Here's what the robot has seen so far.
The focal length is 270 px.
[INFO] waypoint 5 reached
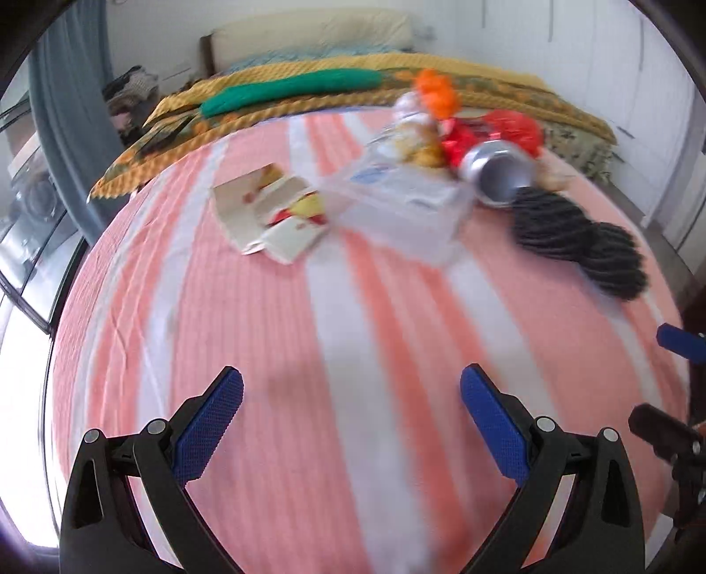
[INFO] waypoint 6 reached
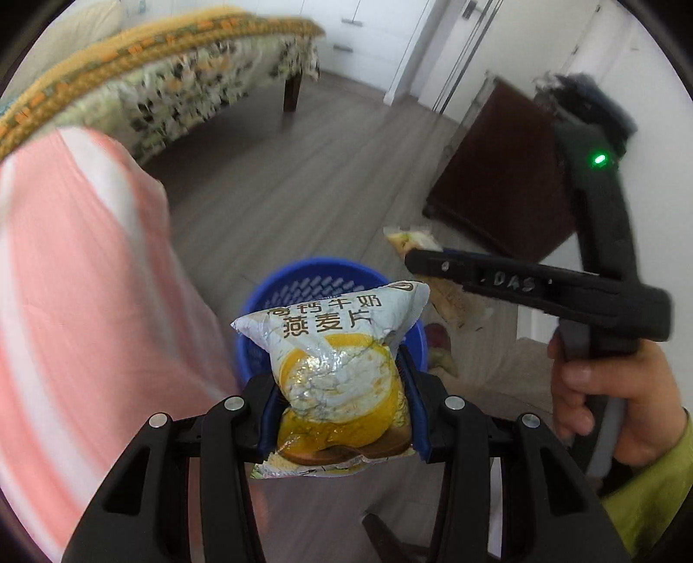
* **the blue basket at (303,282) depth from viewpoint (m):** 0.414
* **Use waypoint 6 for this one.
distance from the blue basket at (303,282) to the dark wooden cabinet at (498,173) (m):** 0.674
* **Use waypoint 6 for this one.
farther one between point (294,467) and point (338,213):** point (338,213)
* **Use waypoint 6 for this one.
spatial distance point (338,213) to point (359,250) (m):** 0.148
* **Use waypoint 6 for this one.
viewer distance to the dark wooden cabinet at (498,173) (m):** 0.653
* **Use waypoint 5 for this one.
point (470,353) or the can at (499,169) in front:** point (470,353)
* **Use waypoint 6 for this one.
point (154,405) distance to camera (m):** 0.085
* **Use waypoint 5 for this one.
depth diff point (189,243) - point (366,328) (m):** 0.051
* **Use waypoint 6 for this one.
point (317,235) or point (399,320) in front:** point (399,320)
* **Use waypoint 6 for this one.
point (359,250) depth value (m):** 0.746
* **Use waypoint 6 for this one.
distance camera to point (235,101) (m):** 0.648
